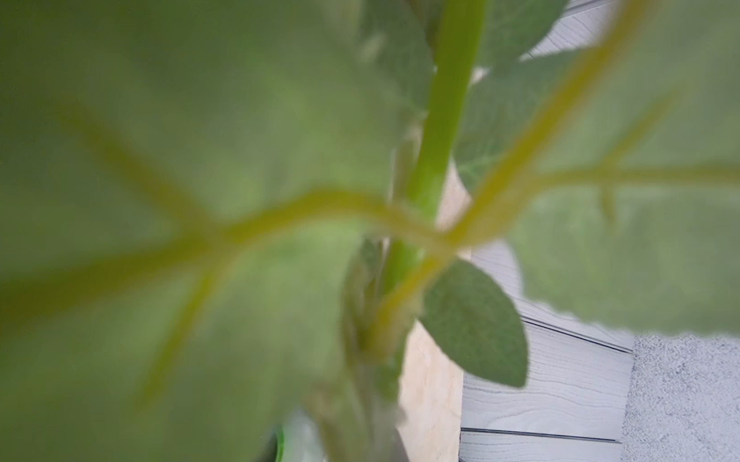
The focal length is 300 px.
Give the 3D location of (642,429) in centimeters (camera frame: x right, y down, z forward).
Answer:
(40.9, 28.1, 45.4)

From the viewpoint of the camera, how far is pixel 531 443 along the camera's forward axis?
47.7 cm

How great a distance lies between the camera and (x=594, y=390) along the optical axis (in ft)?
1.52

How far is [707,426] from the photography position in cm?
40.8

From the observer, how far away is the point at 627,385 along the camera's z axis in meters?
0.46

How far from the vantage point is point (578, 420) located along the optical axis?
467mm

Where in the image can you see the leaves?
(151,209)

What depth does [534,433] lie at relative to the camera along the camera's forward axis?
476 mm

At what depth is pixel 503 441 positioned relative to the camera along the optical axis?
484 mm

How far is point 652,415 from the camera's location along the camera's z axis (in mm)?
448
